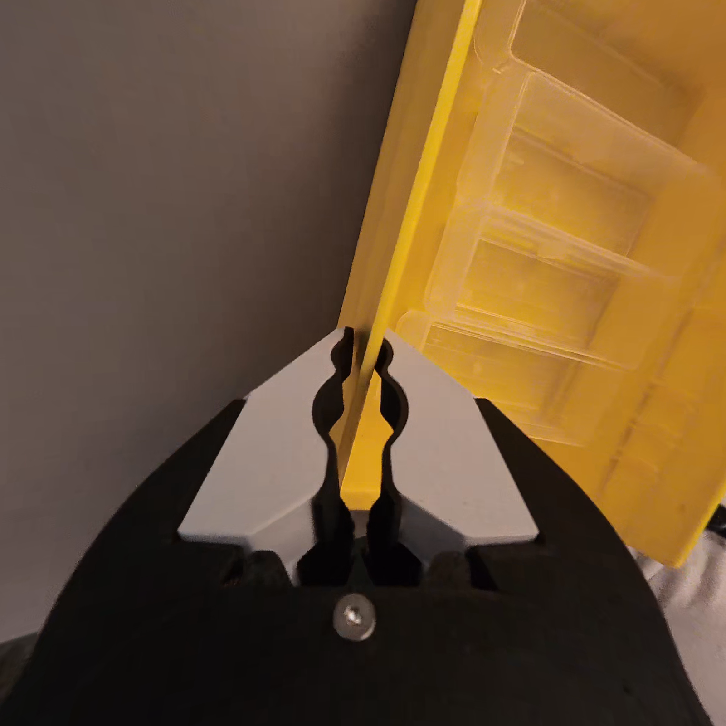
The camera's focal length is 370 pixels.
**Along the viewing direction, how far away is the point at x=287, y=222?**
About 19.1 cm

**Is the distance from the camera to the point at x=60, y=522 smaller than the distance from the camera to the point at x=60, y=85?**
No

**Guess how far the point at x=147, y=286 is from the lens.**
About 18.5 cm

